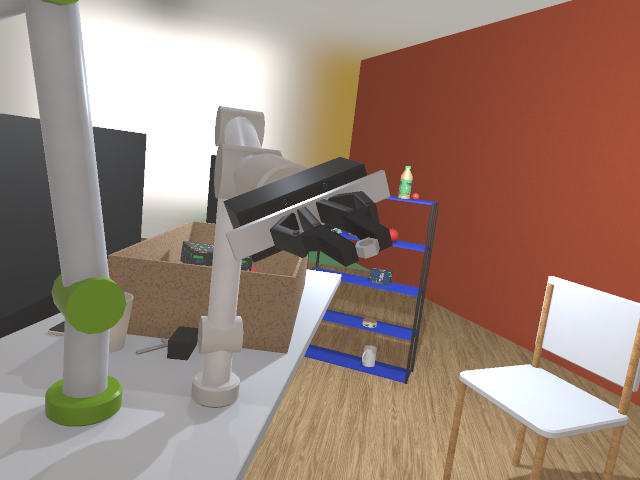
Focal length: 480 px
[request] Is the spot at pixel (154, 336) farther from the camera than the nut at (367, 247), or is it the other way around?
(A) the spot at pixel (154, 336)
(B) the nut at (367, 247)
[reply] (A)
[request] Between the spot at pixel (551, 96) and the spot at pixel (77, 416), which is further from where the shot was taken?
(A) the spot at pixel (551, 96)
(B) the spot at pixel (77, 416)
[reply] (A)
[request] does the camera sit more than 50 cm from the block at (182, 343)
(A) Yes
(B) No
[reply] (A)
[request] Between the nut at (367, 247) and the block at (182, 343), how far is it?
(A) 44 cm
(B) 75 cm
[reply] (B)
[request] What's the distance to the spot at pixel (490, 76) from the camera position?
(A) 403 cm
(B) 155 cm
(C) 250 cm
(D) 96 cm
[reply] (A)
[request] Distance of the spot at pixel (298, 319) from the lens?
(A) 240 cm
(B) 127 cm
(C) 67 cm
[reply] (B)
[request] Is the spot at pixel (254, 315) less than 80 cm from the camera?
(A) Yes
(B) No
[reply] (B)
